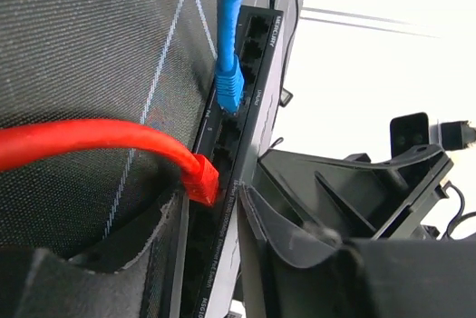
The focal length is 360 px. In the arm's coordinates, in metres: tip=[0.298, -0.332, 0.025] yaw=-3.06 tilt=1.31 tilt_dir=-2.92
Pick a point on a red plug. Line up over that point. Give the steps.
Red plug: pixel (201, 183)
Where the gripper would land: (210, 193)
Error right in the picture ≈ -0.010 m
Error up in the picture ≈ 0.017 m
Picture right, in the arm's axes = (cos(yaw), sin(yaw)) = (cos(-3.06), sin(-3.06)) = (-0.997, -0.082)
Picture up, in the arm's axes = (-sin(yaw), cos(yaw)) = (0.082, -0.997)
Move = error right × picture right + error up × picture up = -0.010 × (-0.997, -0.082) + 0.017 × (0.082, -0.997) = (0.011, -0.016) m
Goal = tip + move = (0.298, -0.332) + (0.011, -0.016) = (0.309, -0.348) m
Length of the move = √(0.011² + (-0.016)²) = 0.019 m
Lined up to begin with (within 0.02 m)? 0.019 < 0.02, so yes
